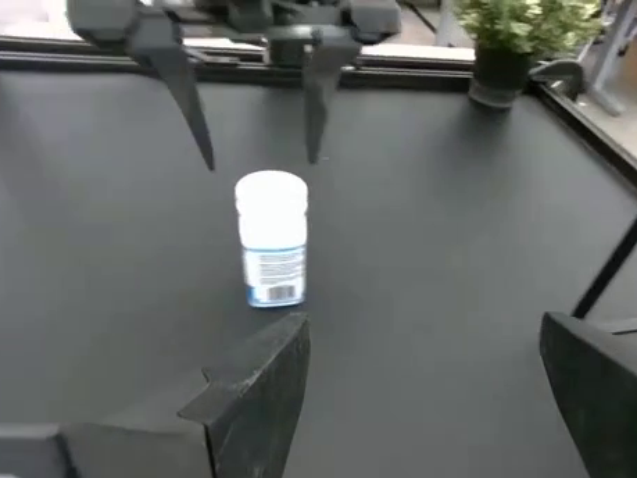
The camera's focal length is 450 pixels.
[request] Need to know how long the white bottle at (272, 192) is before moving on. Measure in centimetres. Digits only.
[reply] 9
[request] Confirm or deny: the white bottle at (272, 192) is wider than 6.8cm. (yes/no)
[reply] No.
[request] In this picture, how far from the camera is the white bottle at (272, 192) in centimetres? Digits only.
[reply] 27
